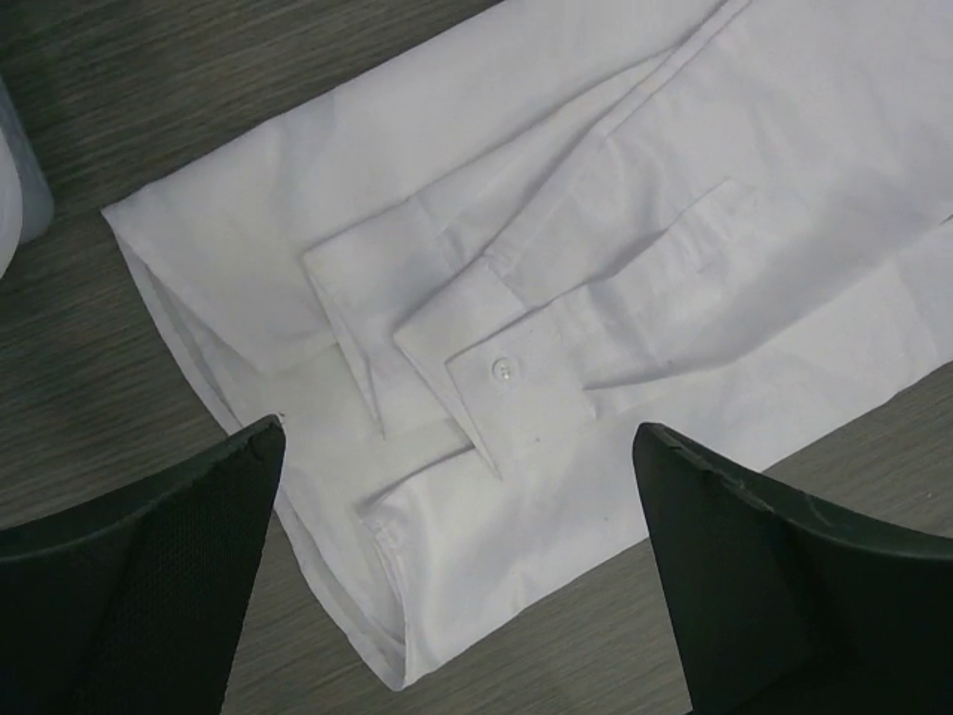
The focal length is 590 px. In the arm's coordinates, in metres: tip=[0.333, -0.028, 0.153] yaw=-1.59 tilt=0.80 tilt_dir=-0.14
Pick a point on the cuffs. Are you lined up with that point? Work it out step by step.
Cuffs: at (499, 371)
Where the gripper would land, going straight down: (433, 374)
Offset right in the image ≈ 0.032 m
Offset up in the image ≈ 0.001 m
Image right, in the arm's axes = (cos(yaw), sin(yaw)) = (cos(-1.59), sin(-1.59)) = (-0.019, -1.000)
Image up, in the arm's axes = (-sin(yaw), cos(yaw)) = (1.000, -0.019)
Move = offset right × image right + offset up × image up = 0.032 × (-0.019, -1.000) + 0.001 × (1.000, -0.019) = (0.000, -0.032) m
Goal = tip + move = (0.333, -0.028) + (0.000, -0.032) = (0.333, -0.060) m
Length of the move = √(0.000² + (-0.032)²) = 0.032 m
Lined up (within 0.02 m)? 0.032 ≥ 0.02, so no
